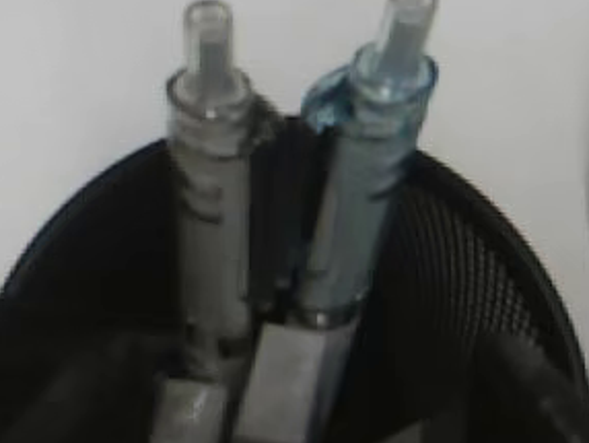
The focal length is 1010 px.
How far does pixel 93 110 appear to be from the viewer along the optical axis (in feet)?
0.788

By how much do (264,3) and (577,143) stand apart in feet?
0.289

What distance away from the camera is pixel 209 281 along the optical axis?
5.10 inches

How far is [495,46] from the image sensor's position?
262mm

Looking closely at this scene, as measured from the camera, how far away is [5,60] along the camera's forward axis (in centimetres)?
23.8

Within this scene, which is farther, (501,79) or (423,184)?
(501,79)

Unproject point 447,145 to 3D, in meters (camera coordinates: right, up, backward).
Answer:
(0.039, 0.019, -0.256)

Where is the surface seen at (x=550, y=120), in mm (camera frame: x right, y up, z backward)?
(66, 26, -261)

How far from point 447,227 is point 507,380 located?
5.2cm

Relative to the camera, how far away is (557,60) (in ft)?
0.869

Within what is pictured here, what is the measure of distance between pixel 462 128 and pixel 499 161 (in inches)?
0.49

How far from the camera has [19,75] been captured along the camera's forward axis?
9.38 inches

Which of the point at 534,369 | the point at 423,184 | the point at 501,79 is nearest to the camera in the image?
the point at 534,369

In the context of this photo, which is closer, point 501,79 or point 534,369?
point 534,369

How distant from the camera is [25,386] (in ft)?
0.406

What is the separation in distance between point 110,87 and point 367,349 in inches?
4.23

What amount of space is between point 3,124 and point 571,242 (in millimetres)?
142

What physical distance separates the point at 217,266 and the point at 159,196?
24 mm

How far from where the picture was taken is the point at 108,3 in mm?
245

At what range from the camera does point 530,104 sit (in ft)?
0.858

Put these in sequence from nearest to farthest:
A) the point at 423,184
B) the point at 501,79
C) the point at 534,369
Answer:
the point at 534,369 < the point at 423,184 < the point at 501,79

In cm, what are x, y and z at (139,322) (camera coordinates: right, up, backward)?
(-2.2, -1.4, -14.7)
